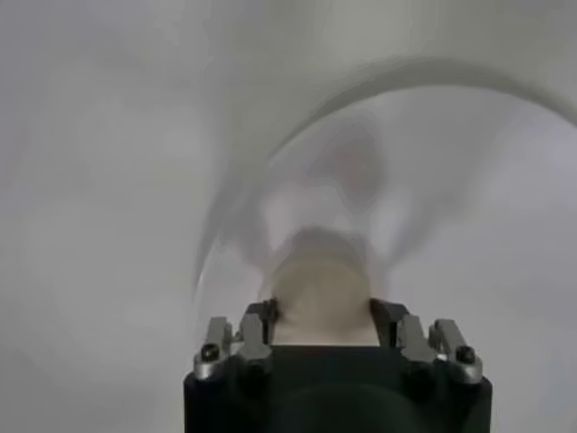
<question>What is the Euclidean distance between the spot at 37,68 and the spot at 257,51 (centimeters)? Number only.</question>
<answer>13.7</answer>
<question>Between the spot at 368,365 and the spot at 249,280, how far is it (centimeters)? Number only.</question>
<answer>11.0</answer>
<question>I'm trying to tell which is farther from the camera, the spot at 541,157 or the spot at 368,365.</question>
<answer>spot at 541,157</answer>
